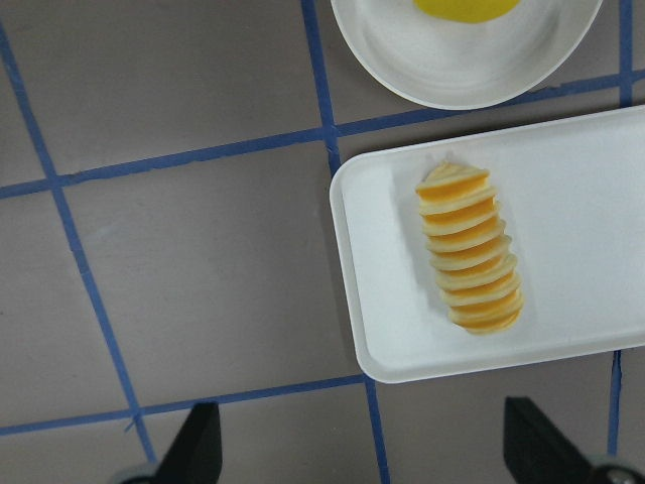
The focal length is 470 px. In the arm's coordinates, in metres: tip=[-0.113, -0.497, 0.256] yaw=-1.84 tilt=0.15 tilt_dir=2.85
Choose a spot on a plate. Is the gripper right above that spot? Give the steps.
Plate: pixel (567, 176)
Spot straight below the gripper: (339, 233)
Error right in the image ~ 0.196 m
Error up in the image ~ 0.043 m
Image right, in the arm's axes = (cos(yaw), sin(yaw)) = (cos(-1.84), sin(-1.84)) = (-0.266, -0.964)
Image up, in the arm's axes = (-sin(yaw), cos(yaw)) = (0.964, -0.266)
Move = error right * image right + error up * image up = 0.196 * (-0.266, -0.964) + 0.043 * (0.964, -0.266) = (-0.011, -0.200) m
Goal = tip + move = (-0.113, -0.497) + (-0.011, -0.200) = (-0.124, -0.697) m
Length of the move = sqrt((-0.011)**2 + (-0.200)**2) = 0.200 m
Lined up (within 0.02 m)? 0.200 >= 0.02, so no
